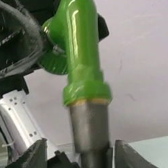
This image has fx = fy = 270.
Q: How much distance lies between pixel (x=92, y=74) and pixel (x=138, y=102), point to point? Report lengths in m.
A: ~0.650 m.
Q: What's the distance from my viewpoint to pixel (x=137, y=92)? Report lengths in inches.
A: ~30.1 in.
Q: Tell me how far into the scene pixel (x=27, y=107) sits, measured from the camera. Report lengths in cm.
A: ~56.4 cm.
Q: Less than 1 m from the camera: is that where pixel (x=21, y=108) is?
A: Yes.
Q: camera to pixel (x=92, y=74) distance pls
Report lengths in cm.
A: ~14.7 cm.
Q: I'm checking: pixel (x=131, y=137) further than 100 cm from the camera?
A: No.
